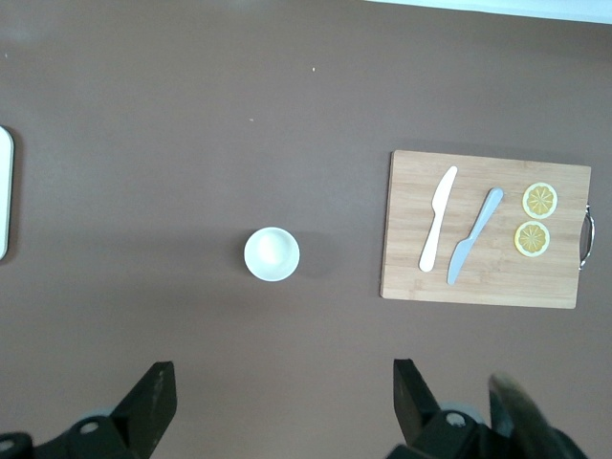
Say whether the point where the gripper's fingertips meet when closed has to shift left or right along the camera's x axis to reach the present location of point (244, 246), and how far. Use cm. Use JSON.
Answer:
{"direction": "left", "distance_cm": 9.2}

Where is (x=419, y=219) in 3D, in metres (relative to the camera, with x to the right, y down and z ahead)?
(0.177, -0.018, 0.588)

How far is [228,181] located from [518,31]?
528mm

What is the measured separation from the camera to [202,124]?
58.1 centimetres

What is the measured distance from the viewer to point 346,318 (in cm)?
60.8

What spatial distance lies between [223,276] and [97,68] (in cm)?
38.0

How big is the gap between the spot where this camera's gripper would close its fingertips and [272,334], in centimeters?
45.7

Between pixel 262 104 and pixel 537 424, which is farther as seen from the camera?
pixel 262 104

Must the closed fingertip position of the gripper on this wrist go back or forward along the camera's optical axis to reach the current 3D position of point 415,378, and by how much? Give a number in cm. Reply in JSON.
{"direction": "back", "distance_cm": 3.4}

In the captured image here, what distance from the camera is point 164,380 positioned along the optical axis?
138 millimetres

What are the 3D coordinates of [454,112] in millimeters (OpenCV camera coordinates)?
(237, -192, 596)

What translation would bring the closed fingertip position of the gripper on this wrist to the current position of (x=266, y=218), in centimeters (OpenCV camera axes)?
(-5.6, -8.0, 43.0)

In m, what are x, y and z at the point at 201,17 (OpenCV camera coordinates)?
(-0.167, -0.333, 0.572)

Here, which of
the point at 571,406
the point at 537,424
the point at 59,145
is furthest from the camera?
the point at 571,406

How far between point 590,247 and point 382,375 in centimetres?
40.4

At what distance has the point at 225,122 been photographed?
58.3cm

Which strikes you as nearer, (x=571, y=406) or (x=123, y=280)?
(x=123, y=280)

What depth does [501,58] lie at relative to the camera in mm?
594

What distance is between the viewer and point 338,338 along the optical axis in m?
0.609

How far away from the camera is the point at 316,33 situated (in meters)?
0.581

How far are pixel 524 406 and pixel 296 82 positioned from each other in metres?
0.564

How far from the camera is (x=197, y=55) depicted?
1.886 ft

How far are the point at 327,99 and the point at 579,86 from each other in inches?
16.34

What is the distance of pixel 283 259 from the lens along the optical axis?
0.573 meters

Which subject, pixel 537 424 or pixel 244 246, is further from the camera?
pixel 244 246

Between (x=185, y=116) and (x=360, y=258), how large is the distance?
1.181ft

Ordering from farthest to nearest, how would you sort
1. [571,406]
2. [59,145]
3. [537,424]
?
[571,406] > [59,145] > [537,424]
